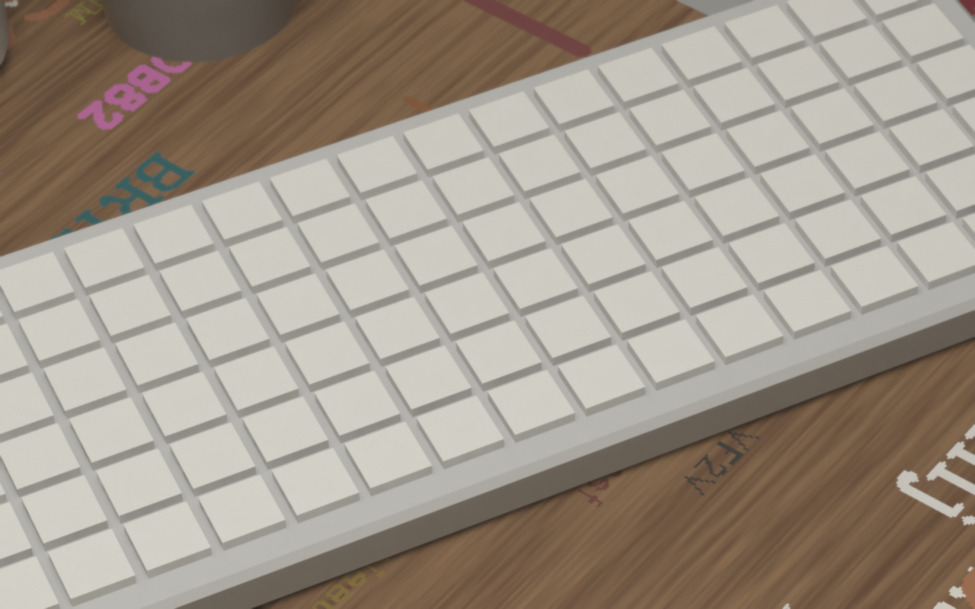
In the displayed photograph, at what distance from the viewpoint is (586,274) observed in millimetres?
876

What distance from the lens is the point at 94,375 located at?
85.9cm

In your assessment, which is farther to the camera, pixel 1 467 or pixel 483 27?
pixel 483 27

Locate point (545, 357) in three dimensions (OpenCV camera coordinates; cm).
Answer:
(1.4, 1.3, 86.0)

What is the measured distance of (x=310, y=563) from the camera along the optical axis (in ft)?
2.698

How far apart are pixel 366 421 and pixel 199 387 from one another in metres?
0.044

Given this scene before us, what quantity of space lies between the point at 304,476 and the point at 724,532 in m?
0.102

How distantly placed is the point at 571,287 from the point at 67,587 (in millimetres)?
151

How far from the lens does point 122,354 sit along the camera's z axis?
0.863 metres

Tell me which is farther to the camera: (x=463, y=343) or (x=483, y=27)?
(x=483, y=27)

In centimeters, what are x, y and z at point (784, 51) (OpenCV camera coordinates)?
(8.0, -6.8, 93.4)

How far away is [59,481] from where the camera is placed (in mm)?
838

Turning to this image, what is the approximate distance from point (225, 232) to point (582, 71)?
4.37 inches

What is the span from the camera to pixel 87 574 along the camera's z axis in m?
0.814

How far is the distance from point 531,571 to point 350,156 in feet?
0.452

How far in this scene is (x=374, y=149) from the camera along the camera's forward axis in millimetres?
912

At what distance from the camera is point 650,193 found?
2.937ft

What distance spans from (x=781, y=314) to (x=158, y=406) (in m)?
0.155

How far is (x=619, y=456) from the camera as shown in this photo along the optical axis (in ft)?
2.775

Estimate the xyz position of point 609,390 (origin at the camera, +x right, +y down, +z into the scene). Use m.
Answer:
(0.030, 0.021, 0.847)
